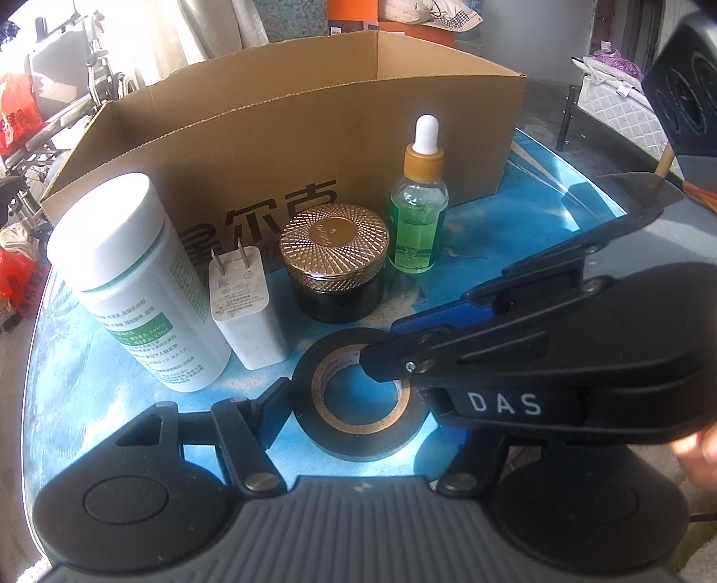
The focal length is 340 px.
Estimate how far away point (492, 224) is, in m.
0.254
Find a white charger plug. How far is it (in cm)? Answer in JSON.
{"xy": [247, 305], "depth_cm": 14.7}
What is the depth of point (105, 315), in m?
0.109
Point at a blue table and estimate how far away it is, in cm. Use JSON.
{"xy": [90, 381], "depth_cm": 17.1}
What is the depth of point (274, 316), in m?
0.157
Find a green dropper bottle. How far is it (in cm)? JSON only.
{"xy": [419, 211], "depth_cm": 18.1}
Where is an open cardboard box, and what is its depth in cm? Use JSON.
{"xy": [287, 148], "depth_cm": 16.0}
